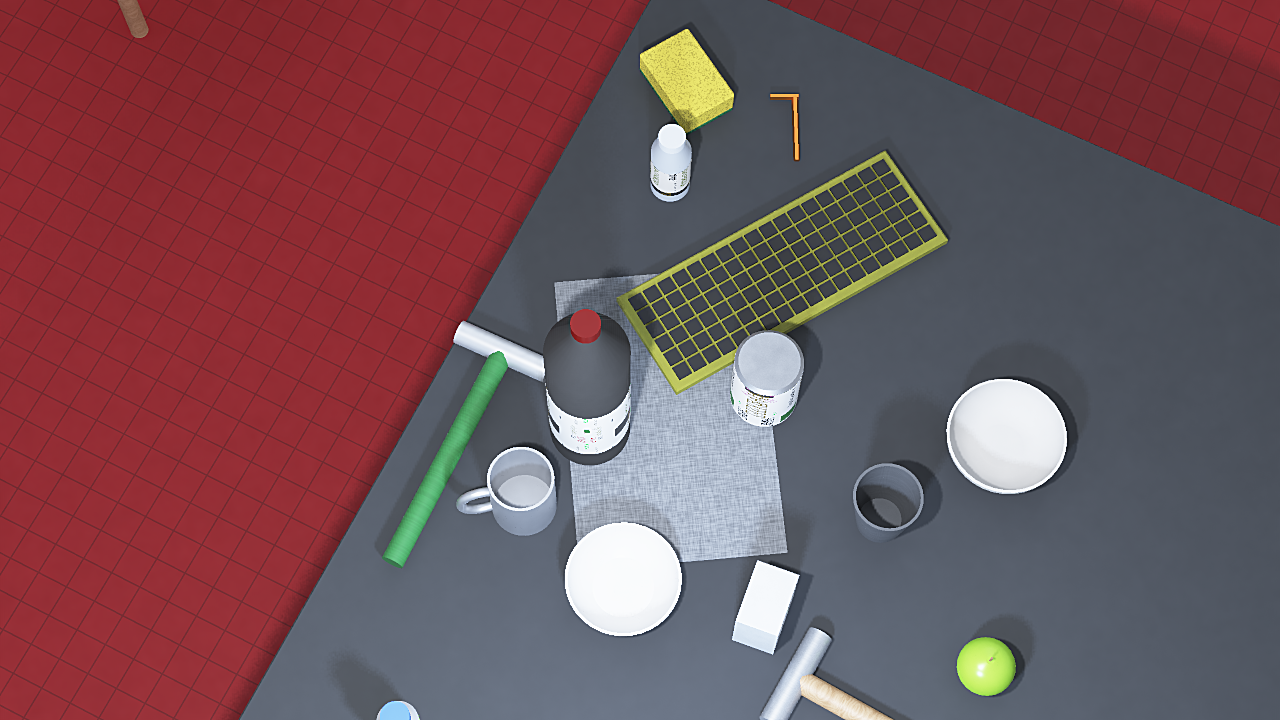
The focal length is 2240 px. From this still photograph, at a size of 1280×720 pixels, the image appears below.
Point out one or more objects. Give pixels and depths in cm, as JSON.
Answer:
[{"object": "bottle", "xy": [588, 387], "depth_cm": 221.8}, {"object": "keyboard", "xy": [781, 270], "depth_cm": 250.6}]

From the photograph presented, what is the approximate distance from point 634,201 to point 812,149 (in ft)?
0.71

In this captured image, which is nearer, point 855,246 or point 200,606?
point 855,246

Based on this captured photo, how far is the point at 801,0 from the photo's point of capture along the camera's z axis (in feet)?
11.71

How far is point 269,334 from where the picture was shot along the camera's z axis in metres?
3.36

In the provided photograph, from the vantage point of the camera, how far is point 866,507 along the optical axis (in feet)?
7.95

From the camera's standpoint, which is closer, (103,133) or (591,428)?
(591,428)

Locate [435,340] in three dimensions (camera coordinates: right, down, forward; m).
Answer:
(-0.307, -0.029, 3.361)

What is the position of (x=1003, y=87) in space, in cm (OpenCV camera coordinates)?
(57.1, -42.8, 351.8)

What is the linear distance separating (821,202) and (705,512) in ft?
1.26

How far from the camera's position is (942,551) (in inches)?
94.90

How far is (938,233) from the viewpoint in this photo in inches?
99.45

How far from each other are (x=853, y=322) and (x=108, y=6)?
1.60 metres

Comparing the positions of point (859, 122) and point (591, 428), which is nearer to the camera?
point (591, 428)

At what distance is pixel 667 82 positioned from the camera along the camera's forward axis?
256.5cm

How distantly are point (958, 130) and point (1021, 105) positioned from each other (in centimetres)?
95.6

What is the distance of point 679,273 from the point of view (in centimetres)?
250.3

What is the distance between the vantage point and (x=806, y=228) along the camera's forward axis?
2524 mm
